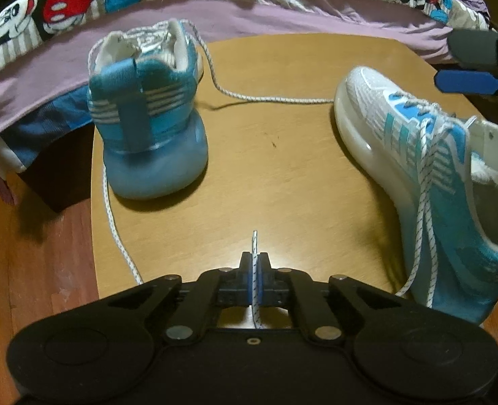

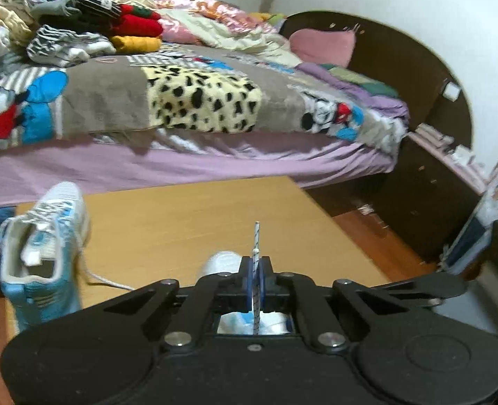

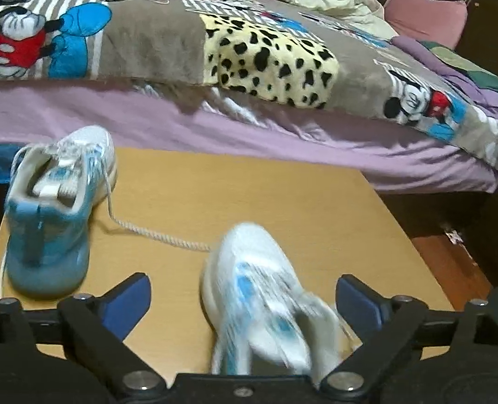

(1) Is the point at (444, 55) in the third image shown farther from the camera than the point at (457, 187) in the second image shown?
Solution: Yes
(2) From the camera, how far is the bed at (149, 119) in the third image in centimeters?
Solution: 58.4 cm
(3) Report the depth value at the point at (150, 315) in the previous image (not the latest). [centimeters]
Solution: 6.9 cm
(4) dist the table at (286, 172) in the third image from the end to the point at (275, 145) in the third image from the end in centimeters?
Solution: 3.3 cm
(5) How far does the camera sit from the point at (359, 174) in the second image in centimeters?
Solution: 102.9 cm
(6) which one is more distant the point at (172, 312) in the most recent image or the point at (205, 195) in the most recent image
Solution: The point at (205, 195) in the most recent image
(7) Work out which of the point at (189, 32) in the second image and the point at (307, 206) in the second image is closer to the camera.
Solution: The point at (307, 206) in the second image
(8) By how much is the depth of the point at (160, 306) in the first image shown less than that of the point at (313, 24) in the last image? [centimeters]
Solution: 86.9 cm
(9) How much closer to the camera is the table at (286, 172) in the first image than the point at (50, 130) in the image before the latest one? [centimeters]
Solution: 13.9 cm
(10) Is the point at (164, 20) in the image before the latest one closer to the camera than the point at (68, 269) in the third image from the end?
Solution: No
